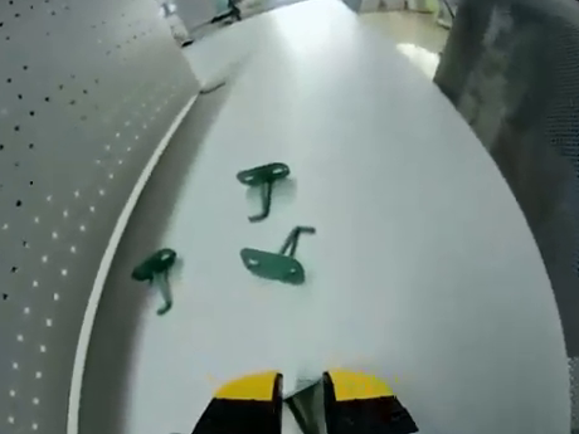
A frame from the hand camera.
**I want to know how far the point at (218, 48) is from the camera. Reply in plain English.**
Estimated at 85.2 cm.

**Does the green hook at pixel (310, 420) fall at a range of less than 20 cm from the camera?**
Yep.

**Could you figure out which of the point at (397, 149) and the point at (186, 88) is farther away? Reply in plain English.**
The point at (186, 88), by depth.

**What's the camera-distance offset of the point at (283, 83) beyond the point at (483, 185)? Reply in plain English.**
Depth difference is 21.0 cm.

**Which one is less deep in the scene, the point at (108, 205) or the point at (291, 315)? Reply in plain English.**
The point at (291, 315).

